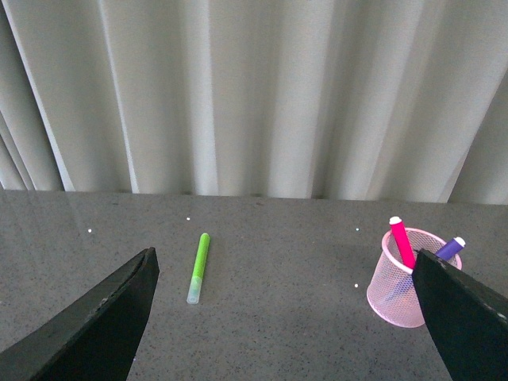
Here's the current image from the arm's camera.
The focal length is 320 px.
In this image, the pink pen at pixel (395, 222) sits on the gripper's right.
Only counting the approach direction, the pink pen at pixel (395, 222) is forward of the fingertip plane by 0.216 m.
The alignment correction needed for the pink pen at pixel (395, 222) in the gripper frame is 0.152 m to the right and 0.136 m down.
